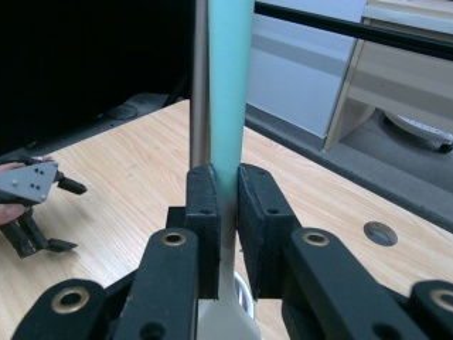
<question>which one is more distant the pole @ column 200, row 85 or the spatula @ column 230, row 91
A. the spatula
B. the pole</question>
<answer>B</answer>
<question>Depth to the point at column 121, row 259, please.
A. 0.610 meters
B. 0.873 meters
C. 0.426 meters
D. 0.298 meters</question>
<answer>C</answer>
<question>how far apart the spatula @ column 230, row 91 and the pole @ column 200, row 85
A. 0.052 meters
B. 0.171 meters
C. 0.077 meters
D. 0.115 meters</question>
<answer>D</answer>
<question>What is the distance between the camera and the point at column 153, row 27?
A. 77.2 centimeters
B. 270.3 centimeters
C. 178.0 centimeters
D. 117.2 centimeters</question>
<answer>C</answer>
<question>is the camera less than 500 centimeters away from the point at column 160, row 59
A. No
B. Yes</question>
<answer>B</answer>
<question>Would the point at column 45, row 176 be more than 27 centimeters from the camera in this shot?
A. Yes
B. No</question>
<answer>A</answer>
